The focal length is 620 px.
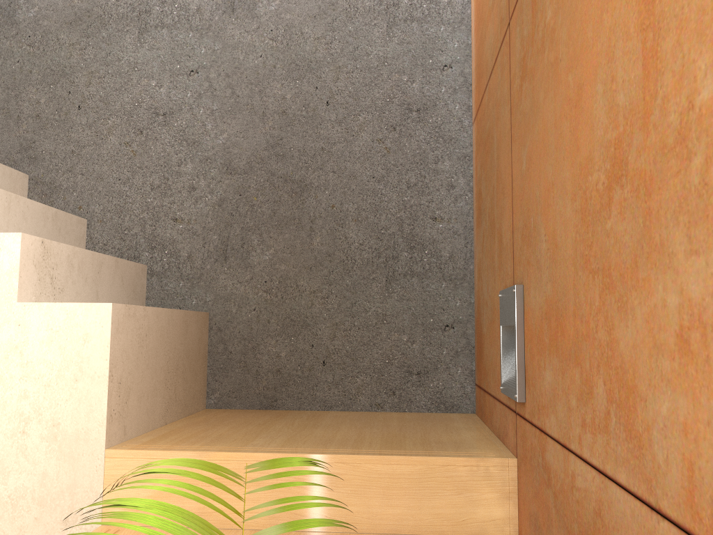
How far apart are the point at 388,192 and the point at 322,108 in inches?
16.7

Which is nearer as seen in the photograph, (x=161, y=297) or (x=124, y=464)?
(x=124, y=464)

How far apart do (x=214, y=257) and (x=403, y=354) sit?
81 cm

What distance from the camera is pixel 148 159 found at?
7.97ft

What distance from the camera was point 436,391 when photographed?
2.26 metres

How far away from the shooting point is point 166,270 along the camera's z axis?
7.81 ft

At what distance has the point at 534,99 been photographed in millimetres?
1275

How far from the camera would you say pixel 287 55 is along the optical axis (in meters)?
2.43

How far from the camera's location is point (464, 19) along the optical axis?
240 cm

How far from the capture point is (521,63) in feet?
4.64

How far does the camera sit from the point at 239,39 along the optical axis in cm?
246

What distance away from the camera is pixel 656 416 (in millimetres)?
669

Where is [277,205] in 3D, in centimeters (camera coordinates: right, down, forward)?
(-30, -24, 237)

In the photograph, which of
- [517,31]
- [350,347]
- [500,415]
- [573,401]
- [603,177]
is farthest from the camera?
[350,347]

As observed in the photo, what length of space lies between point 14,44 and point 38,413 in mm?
1714

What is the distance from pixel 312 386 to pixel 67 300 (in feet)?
2.98

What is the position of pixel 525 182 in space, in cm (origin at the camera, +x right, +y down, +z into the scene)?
(37, -19, 137)

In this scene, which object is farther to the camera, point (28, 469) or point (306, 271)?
point (306, 271)

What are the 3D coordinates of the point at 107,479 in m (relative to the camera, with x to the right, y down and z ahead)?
(-0.61, 0.52, 1.51)

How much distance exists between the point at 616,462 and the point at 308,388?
1603 millimetres

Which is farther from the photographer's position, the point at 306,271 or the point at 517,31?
the point at 306,271

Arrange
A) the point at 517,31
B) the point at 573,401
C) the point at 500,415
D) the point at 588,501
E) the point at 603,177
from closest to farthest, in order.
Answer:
the point at 603,177 → the point at 588,501 → the point at 573,401 → the point at 517,31 → the point at 500,415

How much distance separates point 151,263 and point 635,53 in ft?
6.61
